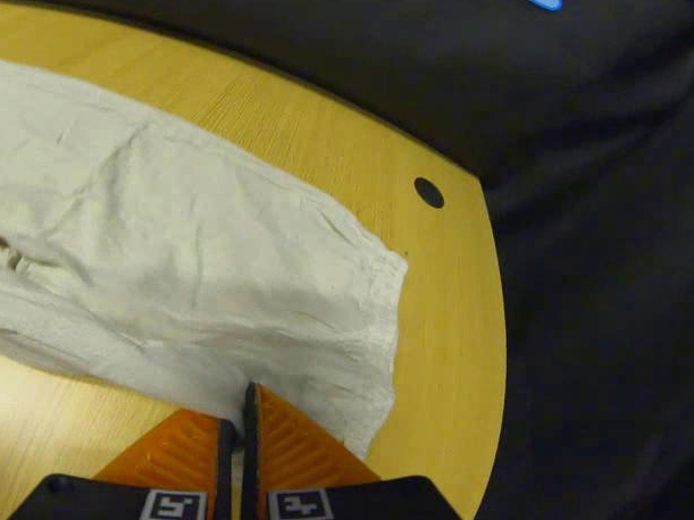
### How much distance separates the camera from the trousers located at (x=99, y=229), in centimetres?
19.9

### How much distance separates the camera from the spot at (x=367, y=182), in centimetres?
40.7

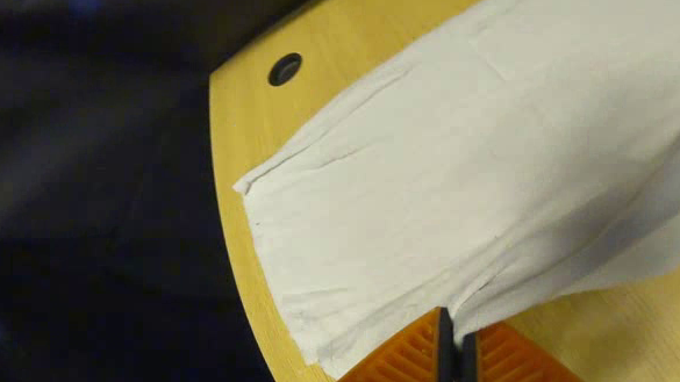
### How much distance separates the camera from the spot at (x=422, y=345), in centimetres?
11.4

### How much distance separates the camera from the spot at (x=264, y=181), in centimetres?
33.6

